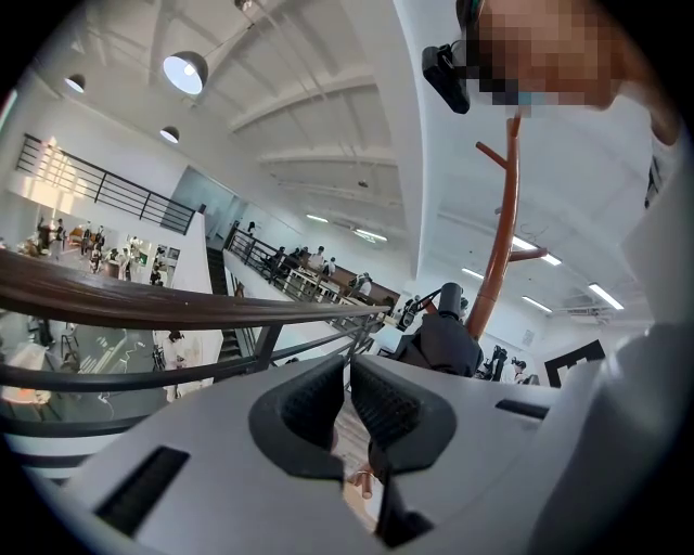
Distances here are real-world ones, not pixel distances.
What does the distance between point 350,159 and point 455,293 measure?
4.43m

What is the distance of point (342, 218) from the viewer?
21.937 feet

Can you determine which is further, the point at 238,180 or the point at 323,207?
the point at 323,207

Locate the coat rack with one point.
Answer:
(505, 218)

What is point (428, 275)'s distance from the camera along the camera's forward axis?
228.34 inches

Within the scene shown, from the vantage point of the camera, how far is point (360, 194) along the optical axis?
488.2 centimetres

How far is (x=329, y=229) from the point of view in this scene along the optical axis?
718.7 cm

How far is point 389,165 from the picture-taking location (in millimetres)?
3220

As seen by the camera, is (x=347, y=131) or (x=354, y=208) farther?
(x=354, y=208)

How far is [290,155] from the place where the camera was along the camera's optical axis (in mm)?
4089

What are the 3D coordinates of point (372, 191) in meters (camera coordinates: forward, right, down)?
(4.516, 0.744, -2.508)

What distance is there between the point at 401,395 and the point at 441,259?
669.8cm

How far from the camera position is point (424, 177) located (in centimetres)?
134.9

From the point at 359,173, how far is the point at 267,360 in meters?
4.64

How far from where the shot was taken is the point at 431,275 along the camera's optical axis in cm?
576.7

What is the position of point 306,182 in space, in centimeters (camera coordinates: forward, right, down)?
(532.2, -146.9, -334.2)

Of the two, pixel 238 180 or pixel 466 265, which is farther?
pixel 466 265

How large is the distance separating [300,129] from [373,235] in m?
4.37
